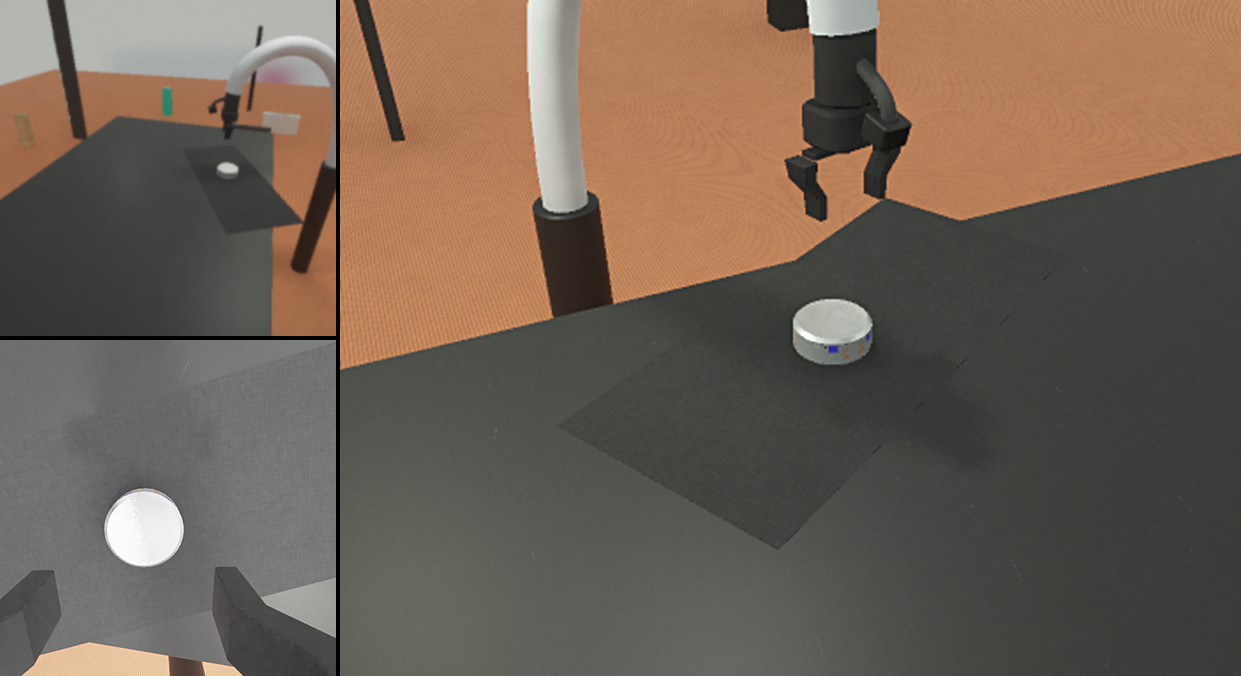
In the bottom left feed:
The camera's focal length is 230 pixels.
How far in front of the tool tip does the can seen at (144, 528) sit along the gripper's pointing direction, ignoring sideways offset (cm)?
Around 14.4 cm.
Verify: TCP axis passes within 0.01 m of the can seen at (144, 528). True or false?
False.
